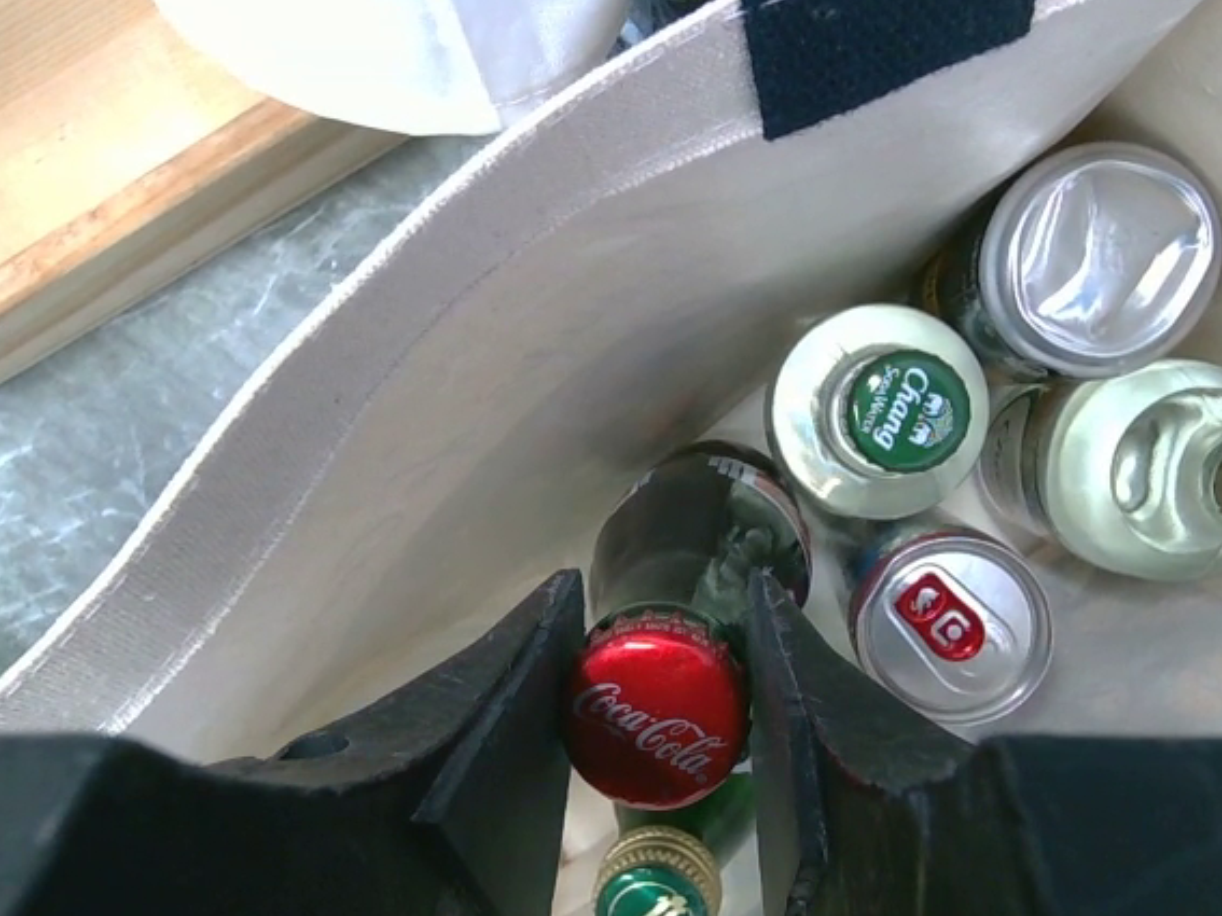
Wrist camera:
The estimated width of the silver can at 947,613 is 0.052 meters.
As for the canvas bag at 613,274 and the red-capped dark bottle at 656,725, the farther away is the canvas bag.
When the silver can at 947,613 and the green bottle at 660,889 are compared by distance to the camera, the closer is the green bottle.
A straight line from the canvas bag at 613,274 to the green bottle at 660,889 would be 0.128 meters long.
